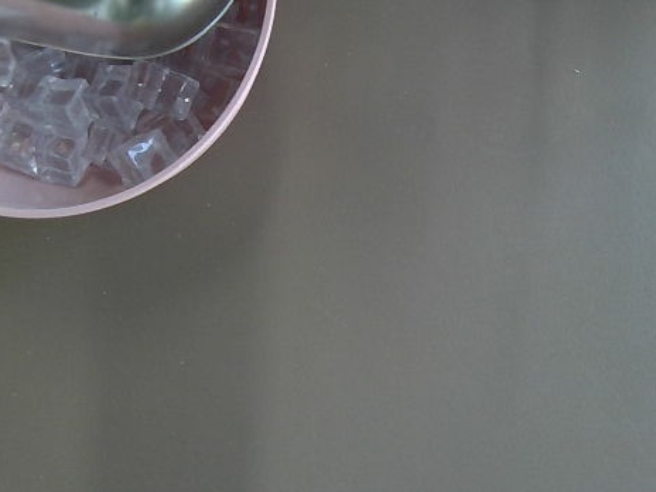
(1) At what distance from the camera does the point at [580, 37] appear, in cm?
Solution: I'd estimate 35.5 centimeters.
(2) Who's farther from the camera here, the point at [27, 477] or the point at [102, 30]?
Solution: It's the point at [27, 477].
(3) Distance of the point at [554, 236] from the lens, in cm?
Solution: The point at [554, 236] sits about 35.6 centimeters away.
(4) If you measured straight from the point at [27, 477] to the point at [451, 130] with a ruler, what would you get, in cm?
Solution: Close to 30.2 centimeters.
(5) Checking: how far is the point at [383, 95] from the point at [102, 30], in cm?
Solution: They're about 15.2 centimeters apart.
